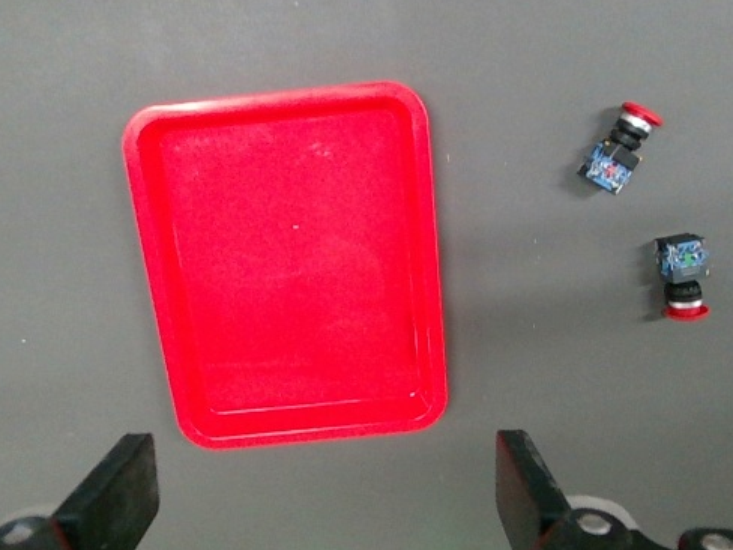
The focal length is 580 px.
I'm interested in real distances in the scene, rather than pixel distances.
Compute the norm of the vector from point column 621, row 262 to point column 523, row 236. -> That's roughly 10.1 centimeters.
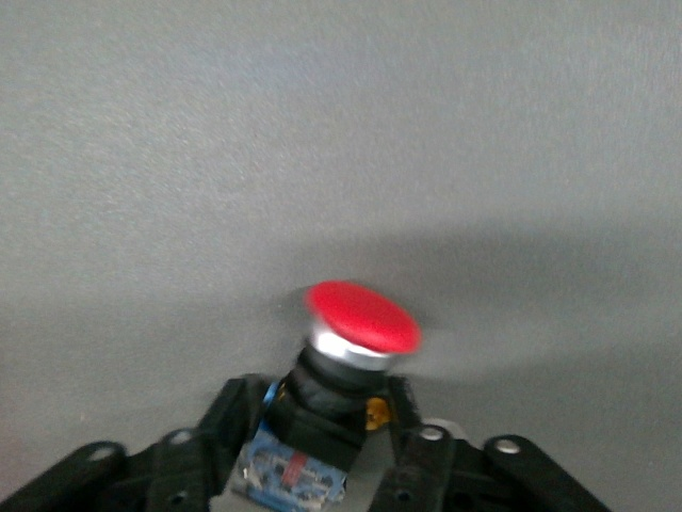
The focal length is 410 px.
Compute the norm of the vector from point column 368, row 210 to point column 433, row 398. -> That's roughly 7.7 centimeters.
